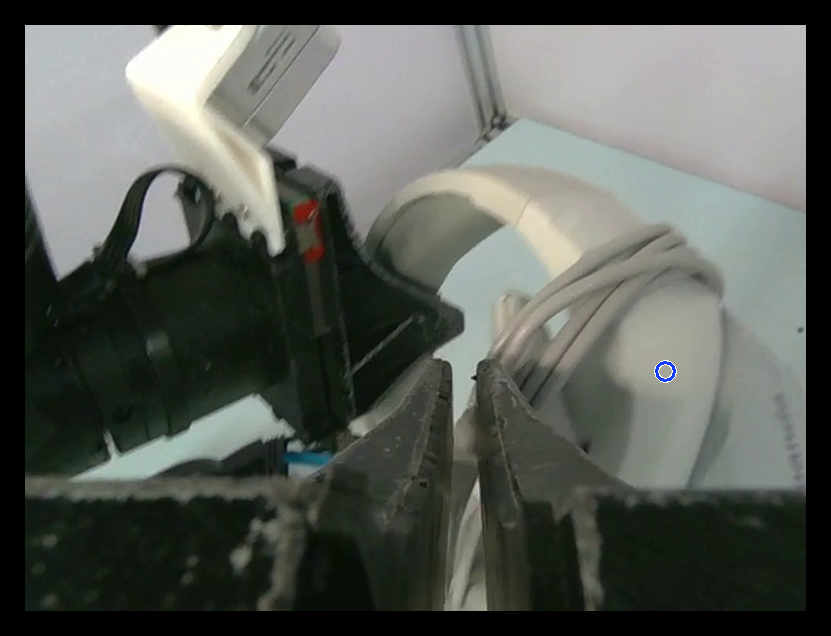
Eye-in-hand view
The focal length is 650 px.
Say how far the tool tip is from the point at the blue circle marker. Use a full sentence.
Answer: The gap from the gripper tips to the point at the blue circle marker is around 4.6 centimetres.
